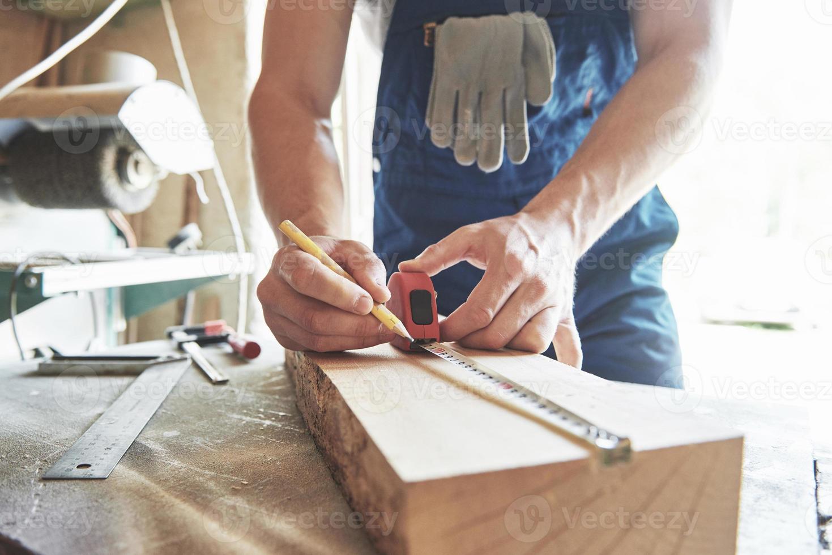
Prompt: is the camera less than 2000 mm away from the blurred background tool at pixel x=216, y=337
Reply YES or NO.
Response: YES.

Prompt: Which sits in front relative to the camera, the leather work glove at pixel x=489, y=86 or the yellow pencil?
Response: yellow pencil

Prompt: What's the depth of the surface at x=515, y=35 in this frame (mm)? Roughly is fine. Leave out the unit.
Response: 740

